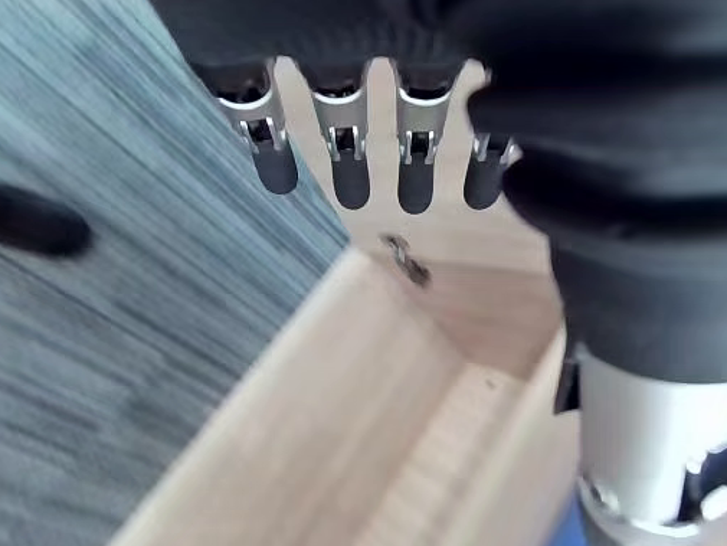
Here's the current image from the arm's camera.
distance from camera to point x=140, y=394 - 24.4in
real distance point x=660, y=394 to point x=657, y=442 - 0.9in
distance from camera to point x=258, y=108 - 4.7in
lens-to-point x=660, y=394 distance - 3.7in
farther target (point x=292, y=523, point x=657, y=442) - point x=292, y=523
